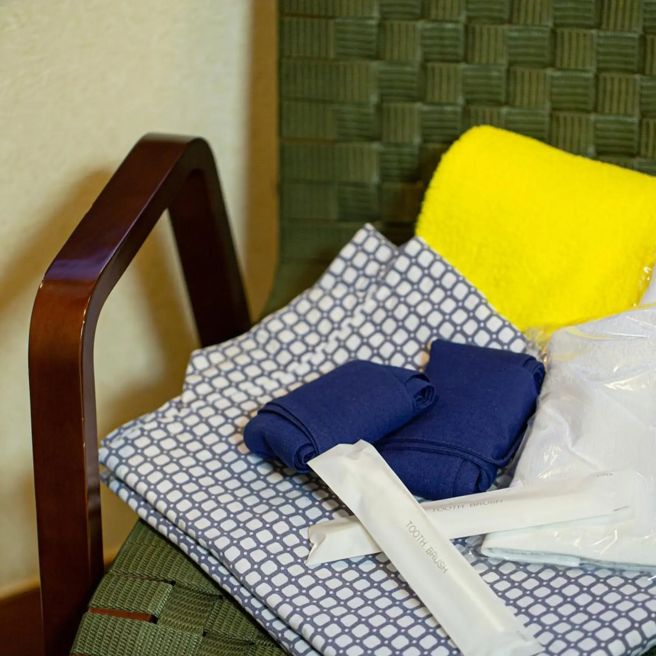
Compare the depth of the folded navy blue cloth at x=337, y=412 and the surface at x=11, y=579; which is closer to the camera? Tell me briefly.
The folded navy blue cloth at x=337, y=412.
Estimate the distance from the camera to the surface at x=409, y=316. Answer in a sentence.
That's 96.9 cm.
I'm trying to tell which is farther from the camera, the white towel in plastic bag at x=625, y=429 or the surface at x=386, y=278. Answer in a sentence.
The surface at x=386, y=278 is more distant.
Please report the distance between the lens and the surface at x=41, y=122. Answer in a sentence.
The surface at x=41, y=122 sits about 99.9 cm away.
